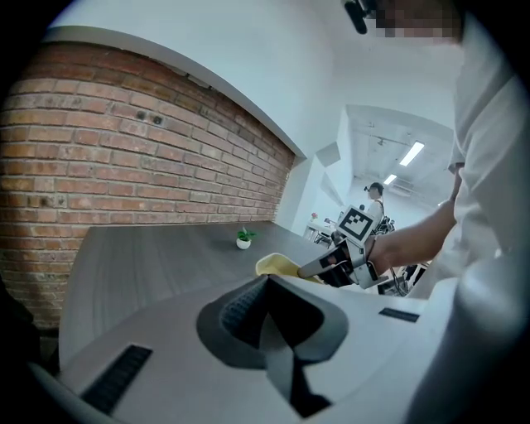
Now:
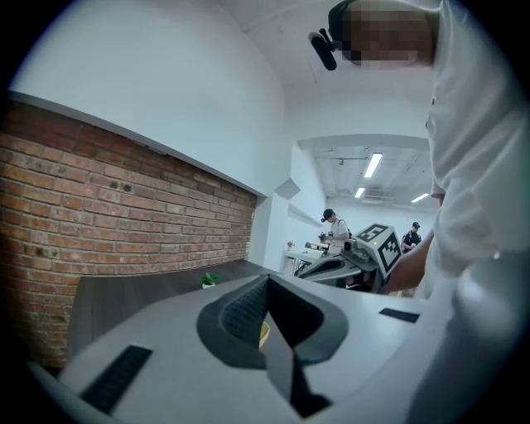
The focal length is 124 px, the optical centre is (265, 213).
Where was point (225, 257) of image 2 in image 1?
[255, 215]
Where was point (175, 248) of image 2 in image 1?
[206, 197]
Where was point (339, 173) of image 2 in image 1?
[374, 153]
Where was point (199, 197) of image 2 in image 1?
[239, 143]
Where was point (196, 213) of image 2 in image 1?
[233, 161]
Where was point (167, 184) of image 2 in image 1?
[206, 121]
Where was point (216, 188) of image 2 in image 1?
[257, 137]
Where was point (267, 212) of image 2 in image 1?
[305, 175]
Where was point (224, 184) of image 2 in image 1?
[265, 134]
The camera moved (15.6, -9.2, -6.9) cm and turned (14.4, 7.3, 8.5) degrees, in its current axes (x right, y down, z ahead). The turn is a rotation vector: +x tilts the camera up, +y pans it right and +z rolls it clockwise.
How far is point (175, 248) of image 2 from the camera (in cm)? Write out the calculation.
In image 1: (206, 197)
Lens distortion: too large to triangulate
Depth by eye ≈ 65.5 cm
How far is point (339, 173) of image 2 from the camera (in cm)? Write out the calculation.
In image 1: (374, 153)
Lens distortion: too large to triangulate
Depth by eye ≈ 353.5 cm
